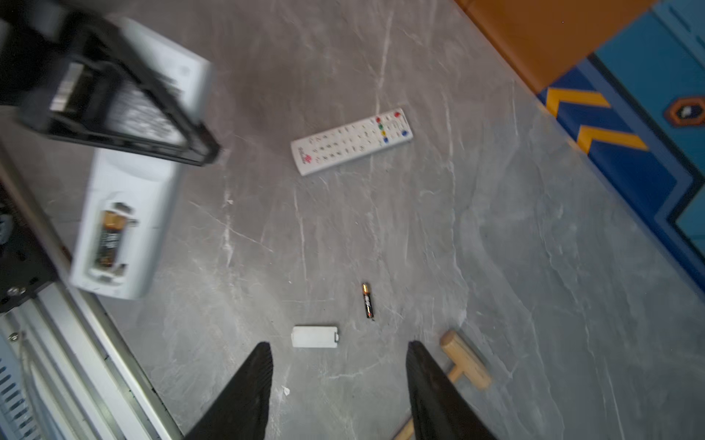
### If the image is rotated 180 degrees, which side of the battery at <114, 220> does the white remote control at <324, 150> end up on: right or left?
Left.

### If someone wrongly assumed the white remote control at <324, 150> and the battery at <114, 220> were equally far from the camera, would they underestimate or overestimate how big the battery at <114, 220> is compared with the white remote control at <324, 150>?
Overestimate.

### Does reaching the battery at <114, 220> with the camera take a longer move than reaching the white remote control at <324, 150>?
No.

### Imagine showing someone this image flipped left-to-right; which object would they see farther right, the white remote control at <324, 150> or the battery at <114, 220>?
The battery.

